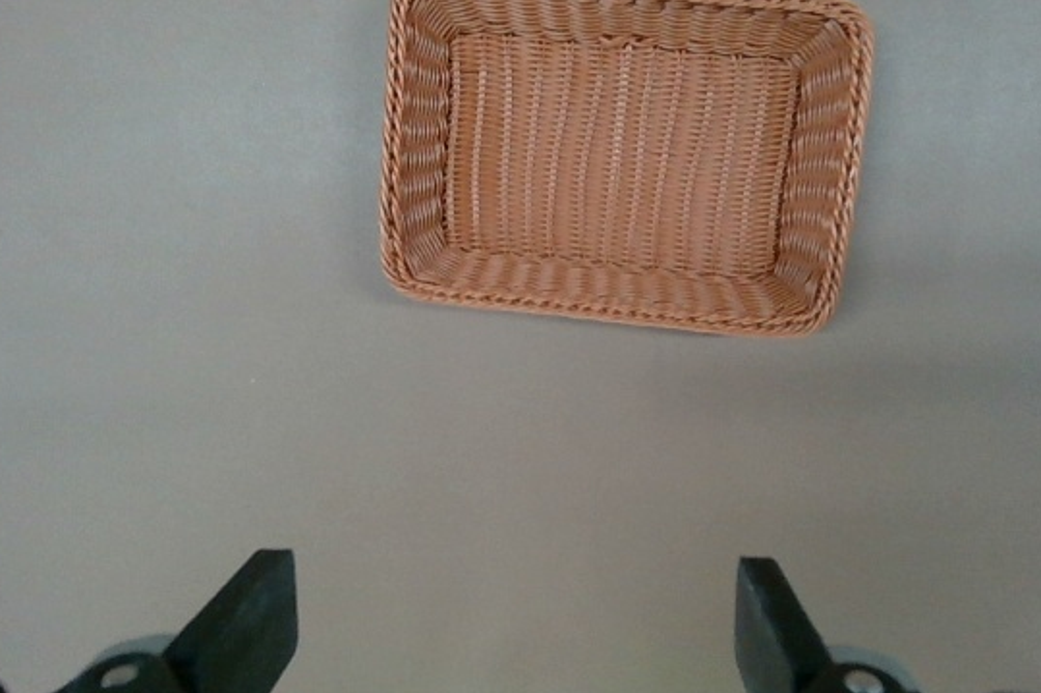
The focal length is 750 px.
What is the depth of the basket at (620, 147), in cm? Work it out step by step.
Actual size ≈ 34.3 cm
Opposite edges: (386, 125), (858, 171)
Size in the image = √((858 - 386)² + (171 - 125)²) = 474 px
Depth = focal length · actual size / size in the image = 750 · 34.3 / 474 = 54.3 cm
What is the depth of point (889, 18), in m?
0.57
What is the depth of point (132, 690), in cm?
10.4
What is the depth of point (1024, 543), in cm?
64.5
